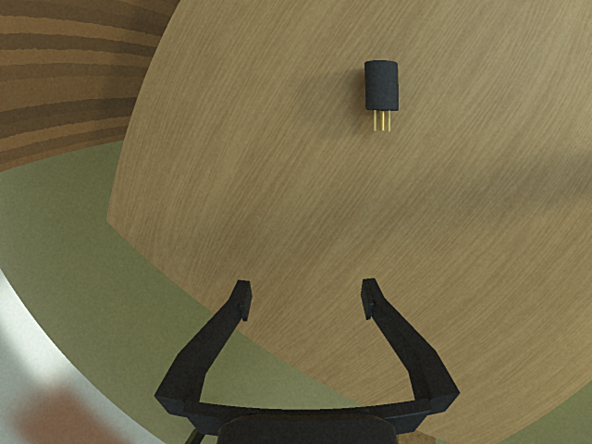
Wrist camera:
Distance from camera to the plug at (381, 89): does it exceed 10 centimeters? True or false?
True
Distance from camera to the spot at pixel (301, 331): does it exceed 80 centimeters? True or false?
False
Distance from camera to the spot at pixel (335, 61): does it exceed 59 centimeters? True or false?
False
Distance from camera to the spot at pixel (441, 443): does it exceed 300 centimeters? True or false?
False
